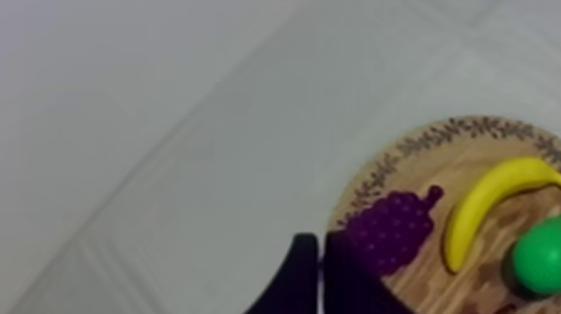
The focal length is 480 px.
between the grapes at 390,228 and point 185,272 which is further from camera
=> point 185,272
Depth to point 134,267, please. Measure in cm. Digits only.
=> 55.5
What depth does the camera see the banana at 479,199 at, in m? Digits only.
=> 0.444
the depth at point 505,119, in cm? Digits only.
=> 50.4
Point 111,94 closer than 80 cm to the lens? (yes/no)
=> Yes.
